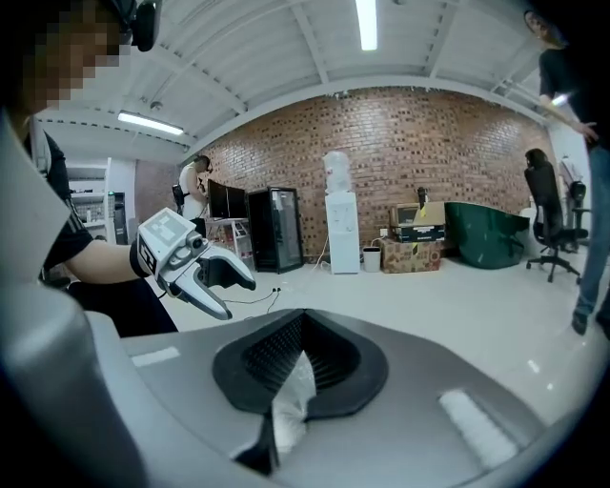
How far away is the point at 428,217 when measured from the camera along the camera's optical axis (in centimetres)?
115.3

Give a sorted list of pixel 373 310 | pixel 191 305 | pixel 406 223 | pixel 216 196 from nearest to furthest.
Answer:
pixel 373 310 → pixel 191 305 → pixel 406 223 → pixel 216 196

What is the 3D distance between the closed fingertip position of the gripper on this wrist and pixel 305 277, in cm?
146.2

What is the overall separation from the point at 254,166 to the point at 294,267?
162.3 cm

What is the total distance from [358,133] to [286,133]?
1.00 metres

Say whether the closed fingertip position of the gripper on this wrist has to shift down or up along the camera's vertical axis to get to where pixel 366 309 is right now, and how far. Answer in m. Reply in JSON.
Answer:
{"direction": "down", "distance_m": 0.409}

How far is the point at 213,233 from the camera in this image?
7.129 feet

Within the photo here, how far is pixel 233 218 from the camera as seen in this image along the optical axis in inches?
67.75

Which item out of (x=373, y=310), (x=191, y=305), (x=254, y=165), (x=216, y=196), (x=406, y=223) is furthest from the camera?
(x=254, y=165)

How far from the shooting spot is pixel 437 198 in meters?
1.37

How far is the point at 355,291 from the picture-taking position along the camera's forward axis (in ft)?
3.62

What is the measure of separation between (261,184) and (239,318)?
1.81 meters

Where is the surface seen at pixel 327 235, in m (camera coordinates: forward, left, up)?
(1.886, -0.282, 0.036)

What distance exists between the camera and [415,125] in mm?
1275

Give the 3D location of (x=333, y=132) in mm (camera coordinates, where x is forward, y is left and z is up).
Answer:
(1611, -352, 1380)

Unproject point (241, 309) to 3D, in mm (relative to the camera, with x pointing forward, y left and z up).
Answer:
(983, 495, -544)

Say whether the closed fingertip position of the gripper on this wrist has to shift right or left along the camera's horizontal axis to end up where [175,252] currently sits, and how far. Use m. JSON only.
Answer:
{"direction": "left", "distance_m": 0.194}

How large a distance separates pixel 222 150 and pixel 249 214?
156.7 cm

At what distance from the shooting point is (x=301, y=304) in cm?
100.4

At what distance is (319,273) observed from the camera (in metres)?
1.61

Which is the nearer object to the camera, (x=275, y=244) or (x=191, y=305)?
(x=191, y=305)

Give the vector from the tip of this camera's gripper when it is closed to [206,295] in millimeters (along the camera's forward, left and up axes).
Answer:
(66, 135, -29)

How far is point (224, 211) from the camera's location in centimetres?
170.0

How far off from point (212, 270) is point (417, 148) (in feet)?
7.36

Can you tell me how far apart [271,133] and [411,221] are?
7.164 ft

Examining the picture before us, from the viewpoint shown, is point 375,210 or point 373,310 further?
point 375,210
